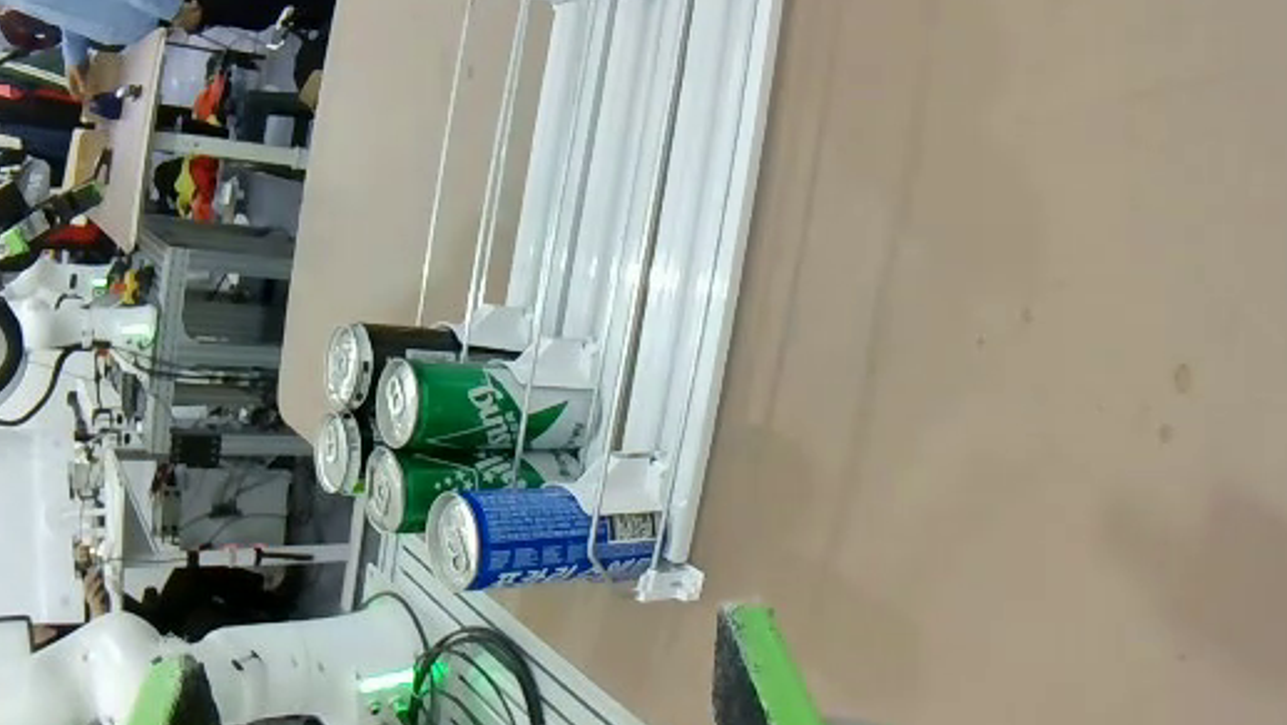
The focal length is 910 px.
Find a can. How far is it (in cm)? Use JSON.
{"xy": [519, 534], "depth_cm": 45.4}
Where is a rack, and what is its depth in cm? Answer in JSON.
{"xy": [636, 83], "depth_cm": 55.6}
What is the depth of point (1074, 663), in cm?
32.5
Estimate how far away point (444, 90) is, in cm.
77.7
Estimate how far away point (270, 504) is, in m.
3.566
